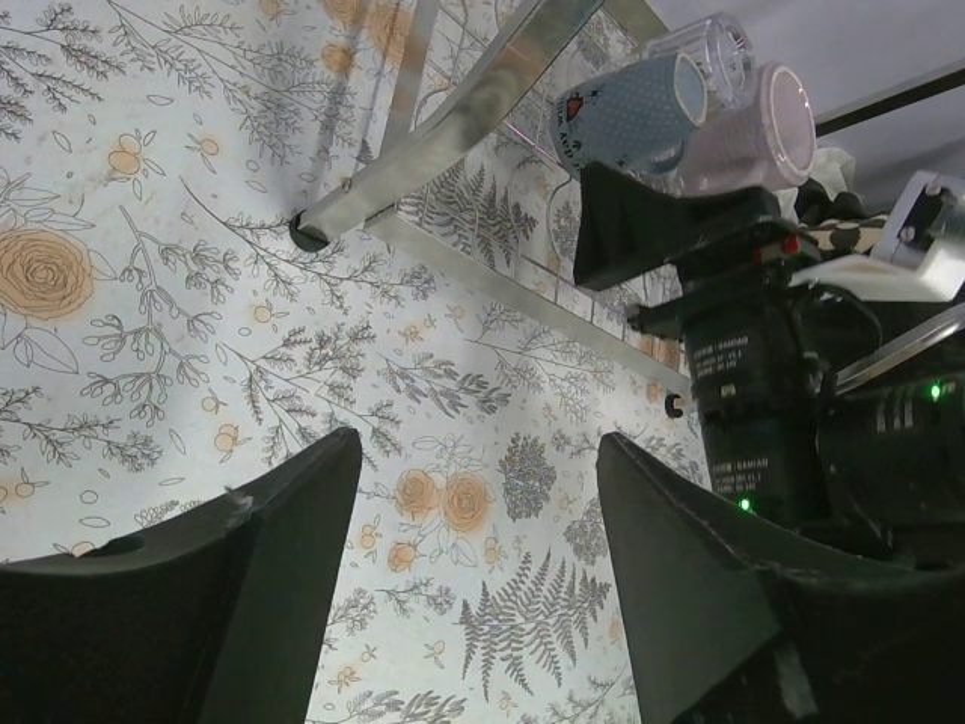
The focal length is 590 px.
To be horizontally centred in the photo, the grey-blue cup would need to move left.
The answer for where the floral cloth at pixel column 183, row 350 is vertically in the image relative to the grey-blue cup is down.
In the image, the sideways direction away from the floral cloth at pixel column 183, row 350 for the gripper is right.
